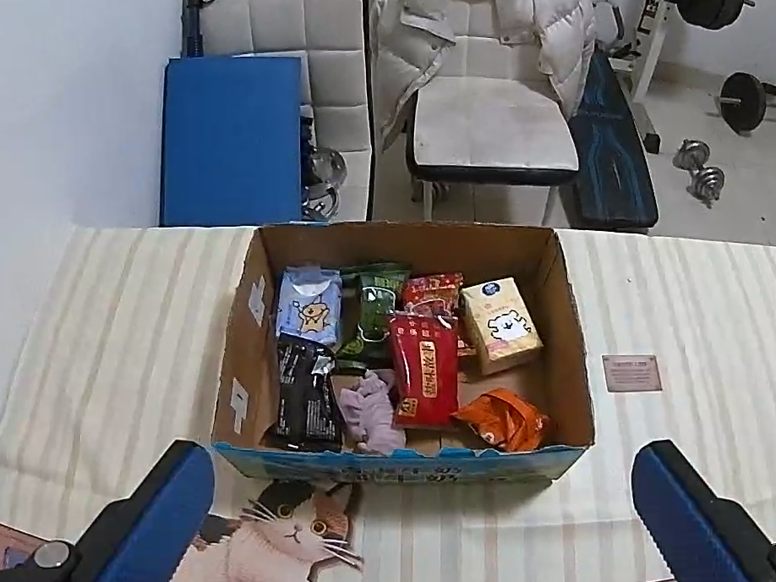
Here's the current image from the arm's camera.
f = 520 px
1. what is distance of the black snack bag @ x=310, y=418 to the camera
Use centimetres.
About 47.9cm from the camera.
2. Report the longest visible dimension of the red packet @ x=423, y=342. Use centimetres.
Roughly 10.8cm at its longest.
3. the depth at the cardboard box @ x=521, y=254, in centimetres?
Approximately 55.7cm.
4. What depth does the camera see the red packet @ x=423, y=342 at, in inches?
It's 19.6in away.
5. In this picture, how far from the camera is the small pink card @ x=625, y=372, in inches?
Somewhere near 21.8in.
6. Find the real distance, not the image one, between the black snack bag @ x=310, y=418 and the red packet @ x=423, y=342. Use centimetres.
I'd say 13.2cm.
